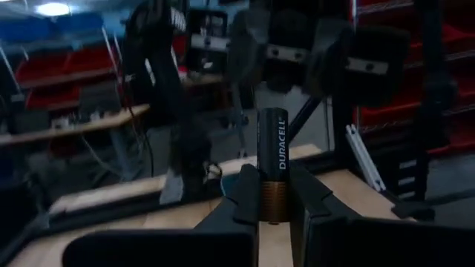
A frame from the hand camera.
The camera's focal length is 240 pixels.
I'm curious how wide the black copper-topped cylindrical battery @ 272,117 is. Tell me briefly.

1.2cm wide.

